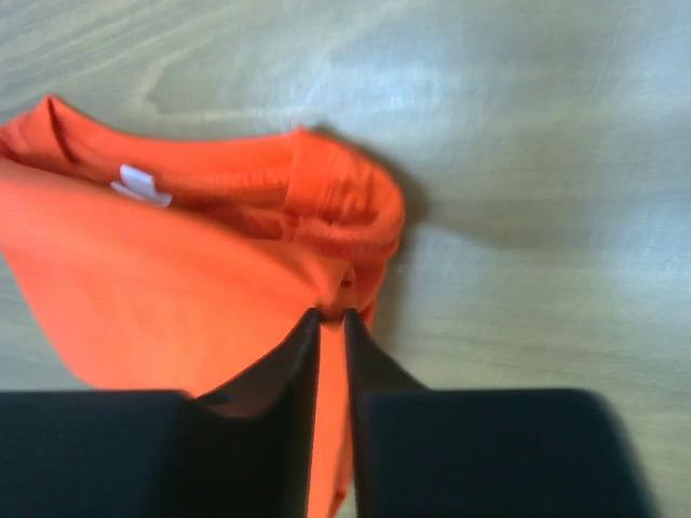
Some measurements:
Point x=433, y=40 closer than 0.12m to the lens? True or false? false
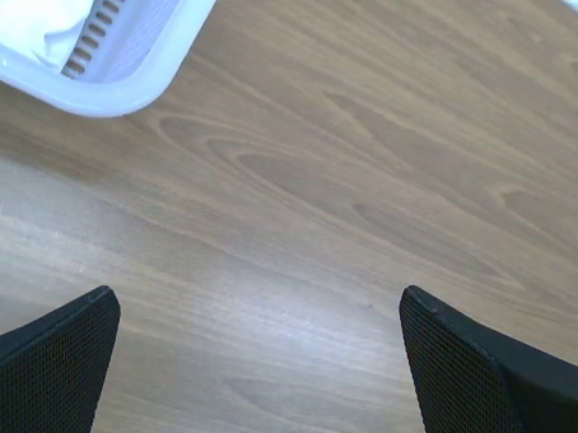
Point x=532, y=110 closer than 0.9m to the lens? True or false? true
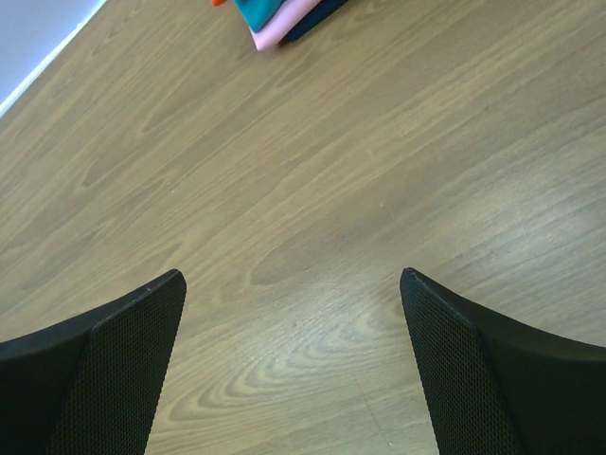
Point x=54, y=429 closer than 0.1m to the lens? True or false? true
